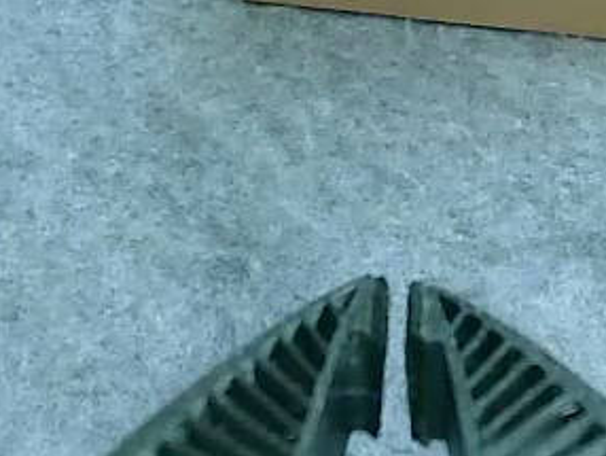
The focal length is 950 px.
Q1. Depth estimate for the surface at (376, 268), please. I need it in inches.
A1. Roughly 9.4 inches.

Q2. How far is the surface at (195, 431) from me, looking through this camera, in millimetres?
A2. Around 100 millimetres.

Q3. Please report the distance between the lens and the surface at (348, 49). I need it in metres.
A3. 0.286 metres or so.

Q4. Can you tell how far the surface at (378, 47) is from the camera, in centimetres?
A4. It's roughly 28.6 centimetres from the lens.

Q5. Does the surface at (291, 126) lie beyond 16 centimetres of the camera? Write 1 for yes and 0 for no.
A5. 1

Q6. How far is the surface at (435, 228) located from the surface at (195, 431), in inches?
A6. That's roughly 6.0 inches.

